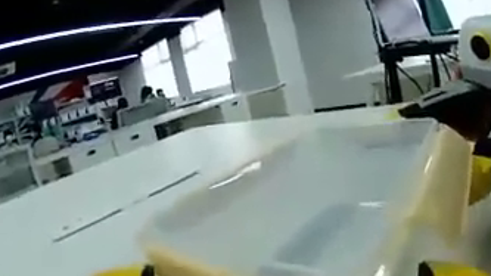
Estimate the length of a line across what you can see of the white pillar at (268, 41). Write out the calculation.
Physical size ≈ 104.6 cm
Opposite edges: (231, 50), (297, 35)
Size in pixels = √((297 - 231)² + (50 - 35)²) = 68 px
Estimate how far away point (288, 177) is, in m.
0.263
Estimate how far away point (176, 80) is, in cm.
579.3
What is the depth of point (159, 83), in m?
5.801
